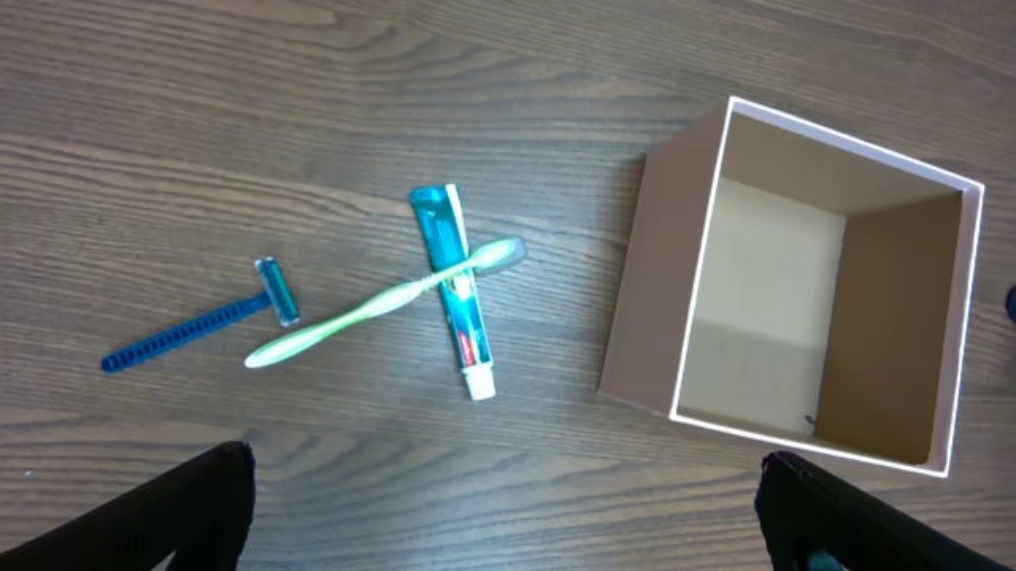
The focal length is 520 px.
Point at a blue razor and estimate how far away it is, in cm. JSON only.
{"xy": [164, 341], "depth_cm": 30.7}
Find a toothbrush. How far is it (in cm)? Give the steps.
Pixel: (499, 252)
Edges: (245, 360), (523, 243)
Size in the image = √((523 − 245)² + (360 − 243)²) = 302 px
Actual size ≈ 19.0 cm
Depth = focal length × actual size / size in the image = 520 × 19.0 / 302 = 32.7 cm
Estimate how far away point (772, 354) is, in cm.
39.9
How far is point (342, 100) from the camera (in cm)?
34.9
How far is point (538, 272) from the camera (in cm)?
36.8
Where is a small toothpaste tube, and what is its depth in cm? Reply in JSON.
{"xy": [435, 199], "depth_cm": 35.0}
